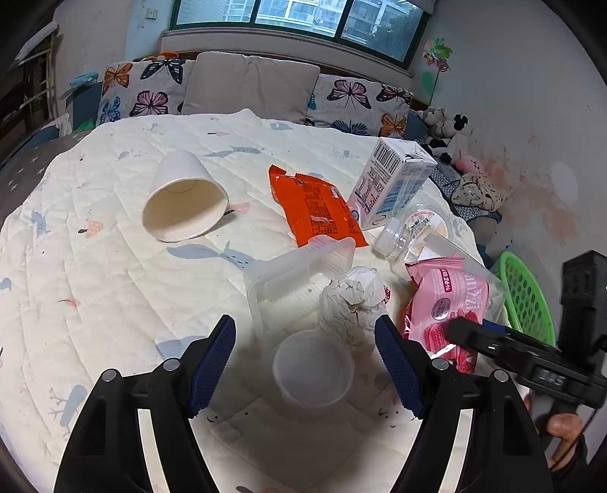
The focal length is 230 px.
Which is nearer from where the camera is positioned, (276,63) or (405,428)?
(405,428)

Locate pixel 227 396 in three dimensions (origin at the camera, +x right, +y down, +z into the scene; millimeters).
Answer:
(-49, 90, 127)

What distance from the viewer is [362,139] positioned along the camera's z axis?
1.578 ft

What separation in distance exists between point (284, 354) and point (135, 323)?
4.50 inches

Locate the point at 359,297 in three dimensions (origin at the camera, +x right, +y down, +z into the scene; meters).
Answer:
(0.035, 0.024, 0.140)

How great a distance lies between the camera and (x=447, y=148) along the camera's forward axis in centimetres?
98.6

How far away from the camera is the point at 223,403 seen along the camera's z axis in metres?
0.123

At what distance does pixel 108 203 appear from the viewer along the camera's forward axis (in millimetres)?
198

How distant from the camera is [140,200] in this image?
21.3 cm

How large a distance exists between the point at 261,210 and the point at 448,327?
207 millimetres

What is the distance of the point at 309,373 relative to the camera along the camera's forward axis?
0.127 m

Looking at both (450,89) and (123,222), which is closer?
(123,222)

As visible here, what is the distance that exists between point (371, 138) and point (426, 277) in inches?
18.29

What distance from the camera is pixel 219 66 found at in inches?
28.48

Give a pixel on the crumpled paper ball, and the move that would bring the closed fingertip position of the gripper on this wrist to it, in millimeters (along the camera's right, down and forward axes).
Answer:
(352, 299), offset (31, -9, 10)

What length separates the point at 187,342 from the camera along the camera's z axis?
0.142 m

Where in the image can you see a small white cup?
(312, 370)

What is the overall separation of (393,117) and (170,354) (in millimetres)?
1274

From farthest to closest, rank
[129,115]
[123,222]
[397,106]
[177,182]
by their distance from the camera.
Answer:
[397,106] > [129,115] > [123,222] > [177,182]
